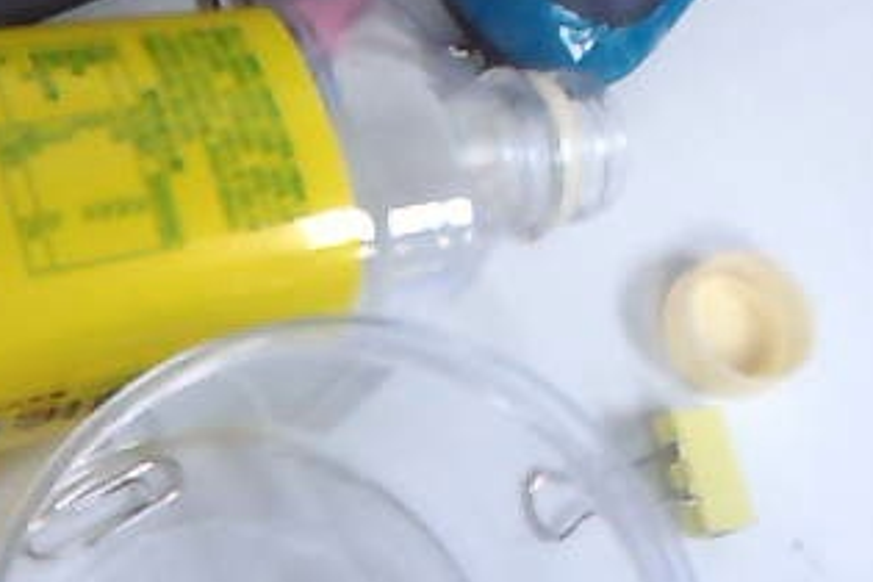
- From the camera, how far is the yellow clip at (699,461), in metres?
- About 0.253 m.
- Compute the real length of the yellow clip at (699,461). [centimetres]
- close to 2.6 cm
